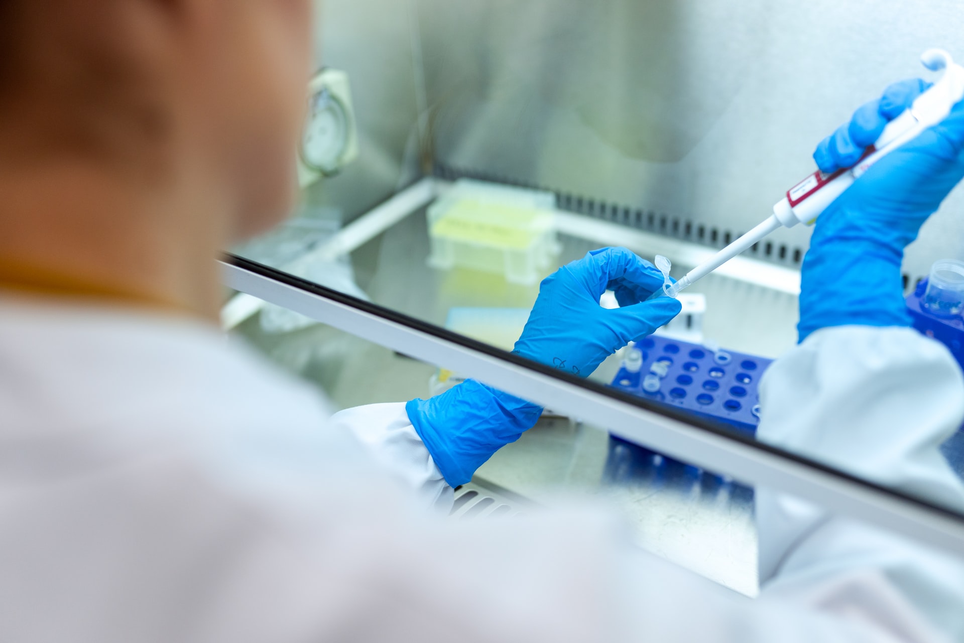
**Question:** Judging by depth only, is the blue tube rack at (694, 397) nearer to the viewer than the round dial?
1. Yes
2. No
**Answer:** 1. Yes

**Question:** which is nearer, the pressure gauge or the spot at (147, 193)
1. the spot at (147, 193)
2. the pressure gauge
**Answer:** 1. the spot at (147, 193)

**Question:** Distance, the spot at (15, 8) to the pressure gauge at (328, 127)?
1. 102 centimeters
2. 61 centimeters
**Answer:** 2. 61 centimeters

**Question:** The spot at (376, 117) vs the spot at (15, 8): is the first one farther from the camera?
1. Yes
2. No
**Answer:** 1. Yes

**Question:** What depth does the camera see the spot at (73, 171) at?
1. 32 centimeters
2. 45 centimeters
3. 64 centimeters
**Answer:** 2. 45 centimeters

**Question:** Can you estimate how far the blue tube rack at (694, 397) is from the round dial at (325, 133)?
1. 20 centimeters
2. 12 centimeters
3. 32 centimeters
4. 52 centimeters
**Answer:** 4. 52 centimeters

